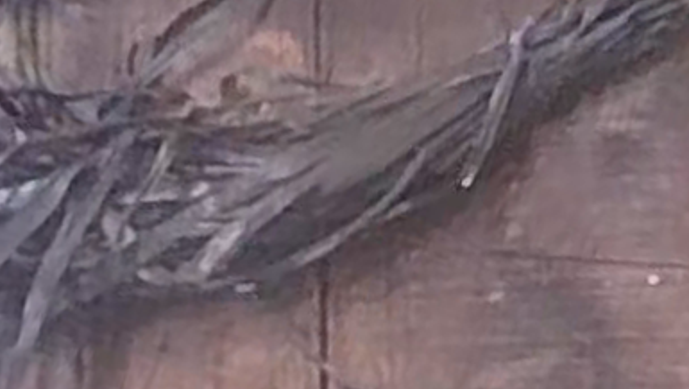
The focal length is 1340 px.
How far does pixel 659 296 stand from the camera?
23.50 inches

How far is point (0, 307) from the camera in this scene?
23.19 inches

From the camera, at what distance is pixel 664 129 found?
2.045ft

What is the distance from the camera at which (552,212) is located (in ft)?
2.02

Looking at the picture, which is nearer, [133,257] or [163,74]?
[133,257]

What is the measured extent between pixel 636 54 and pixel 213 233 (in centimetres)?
21.4

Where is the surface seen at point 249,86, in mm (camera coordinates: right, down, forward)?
(-45, -51, 632)

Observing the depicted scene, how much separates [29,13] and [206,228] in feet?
0.55

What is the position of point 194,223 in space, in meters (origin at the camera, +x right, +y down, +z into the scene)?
(-0.063, 0.012, 0.563)

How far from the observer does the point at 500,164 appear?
0.61 meters

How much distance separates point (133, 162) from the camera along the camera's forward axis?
57.9 cm

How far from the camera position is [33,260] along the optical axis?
1.890ft

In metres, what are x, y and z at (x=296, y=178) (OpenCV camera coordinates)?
(-0.020, -0.007, 0.568)

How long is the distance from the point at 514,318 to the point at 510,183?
0.06m

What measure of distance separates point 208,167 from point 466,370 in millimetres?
147

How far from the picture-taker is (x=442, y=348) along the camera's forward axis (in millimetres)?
604

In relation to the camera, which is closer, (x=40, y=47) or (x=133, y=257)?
(x=133, y=257)

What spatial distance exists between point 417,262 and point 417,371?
0.05m

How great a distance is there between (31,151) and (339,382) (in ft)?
0.56

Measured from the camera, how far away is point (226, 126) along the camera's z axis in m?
0.60

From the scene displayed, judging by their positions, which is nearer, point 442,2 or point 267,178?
point 267,178
